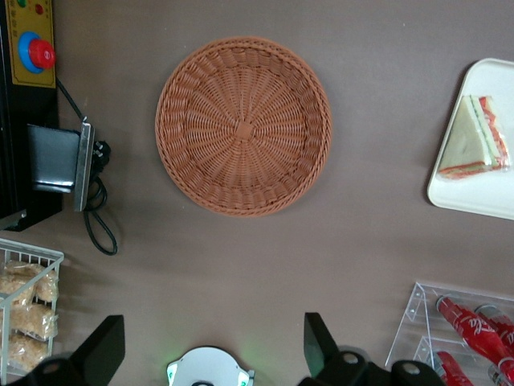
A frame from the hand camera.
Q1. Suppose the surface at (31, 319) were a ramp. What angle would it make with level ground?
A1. 13°

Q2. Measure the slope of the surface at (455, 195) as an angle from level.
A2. 1°

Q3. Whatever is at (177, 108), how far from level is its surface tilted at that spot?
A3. 52°

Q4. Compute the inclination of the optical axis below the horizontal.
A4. 75°

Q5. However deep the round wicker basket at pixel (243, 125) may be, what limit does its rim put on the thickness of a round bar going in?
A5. 27.7 cm

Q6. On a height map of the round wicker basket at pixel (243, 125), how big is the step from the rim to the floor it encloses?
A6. 4.3 cm

